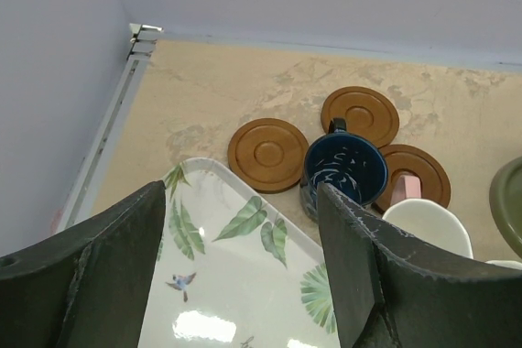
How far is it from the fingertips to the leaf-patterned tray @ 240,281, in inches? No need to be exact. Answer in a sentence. The Euclidean distance from the gripper fingertips to the leaf-patterned tray @ 240,281 is 11 in.
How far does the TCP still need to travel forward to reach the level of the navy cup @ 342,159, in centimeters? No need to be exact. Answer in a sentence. Depth-wise, along the approach, the navy cup @ 342,159 lies in front of the fingers by 17 cm.
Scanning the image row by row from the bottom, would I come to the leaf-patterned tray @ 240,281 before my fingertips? Yes.
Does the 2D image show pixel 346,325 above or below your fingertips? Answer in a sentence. In the 2D image, pixel 346,325 is below the fingertips.
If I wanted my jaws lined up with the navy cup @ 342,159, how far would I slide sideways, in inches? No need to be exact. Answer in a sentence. The lateral offset of the navy cup @ 342,159 from the gripper fingertips is 4 in to the right.
